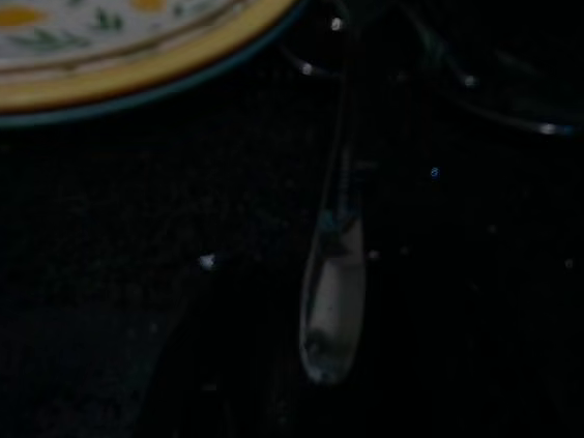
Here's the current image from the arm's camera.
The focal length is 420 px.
Question: Find the depth of point (184, 253).
Answer: 0.120 metres.

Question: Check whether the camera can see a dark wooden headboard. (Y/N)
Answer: N.

Question: Could you figure out which of the utensil handle and point (51, 87) is farther away?
Answer: Point (51, 87).

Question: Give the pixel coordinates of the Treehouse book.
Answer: Treehouse book not found.

Question: How much farther off is point (36, 101) than point (129, 410)?
Answer: 0.023 metres.

